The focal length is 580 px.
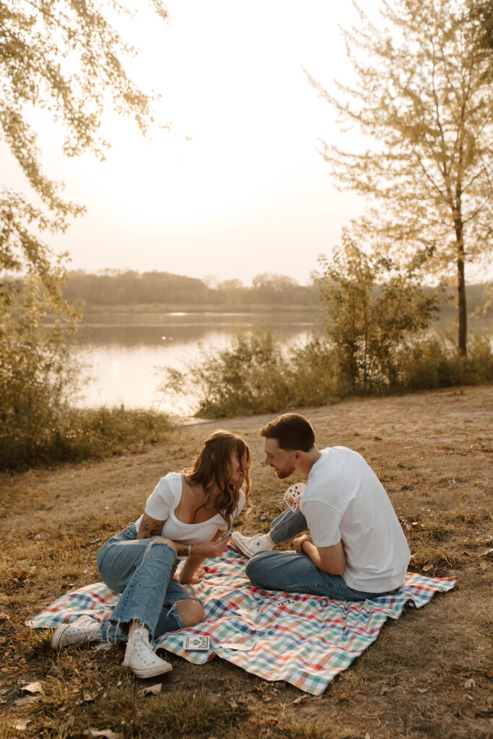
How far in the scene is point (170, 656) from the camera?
2926mm

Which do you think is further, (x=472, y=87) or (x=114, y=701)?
(x=472, y=87)

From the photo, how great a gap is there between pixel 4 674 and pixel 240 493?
150cm

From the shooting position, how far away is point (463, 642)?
111 inches

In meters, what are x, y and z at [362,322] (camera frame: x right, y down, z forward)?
(2.51, -1.00, 12.60)

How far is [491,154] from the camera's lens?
12562 millimetres

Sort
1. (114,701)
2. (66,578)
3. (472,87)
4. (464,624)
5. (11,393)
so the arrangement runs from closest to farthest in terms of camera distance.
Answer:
1. (114,701)
2. (464,624)
3. (66,578)
4. (11,393)
5. (472,87)

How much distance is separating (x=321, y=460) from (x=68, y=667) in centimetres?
162

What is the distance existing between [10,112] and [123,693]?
25.3 ft

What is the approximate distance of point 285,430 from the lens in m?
3.17

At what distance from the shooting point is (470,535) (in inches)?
159

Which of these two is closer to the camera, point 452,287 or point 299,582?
point 299,582

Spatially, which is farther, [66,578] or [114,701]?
[66,578]

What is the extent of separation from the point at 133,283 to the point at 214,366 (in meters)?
30.1

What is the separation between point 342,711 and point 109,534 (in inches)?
116

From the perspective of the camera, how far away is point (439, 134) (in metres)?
12.6

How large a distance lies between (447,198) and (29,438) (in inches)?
382

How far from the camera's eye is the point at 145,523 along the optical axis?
325 centimetres

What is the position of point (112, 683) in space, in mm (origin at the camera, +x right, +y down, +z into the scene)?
(-614, 1445, 2684)

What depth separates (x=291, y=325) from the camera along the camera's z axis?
75.7ft

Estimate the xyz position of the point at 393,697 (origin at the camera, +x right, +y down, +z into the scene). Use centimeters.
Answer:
(62, 139, 248)

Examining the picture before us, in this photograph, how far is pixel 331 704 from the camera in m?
2.48

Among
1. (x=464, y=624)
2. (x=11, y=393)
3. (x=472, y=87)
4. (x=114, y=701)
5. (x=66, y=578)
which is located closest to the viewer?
(x=114, y=701)
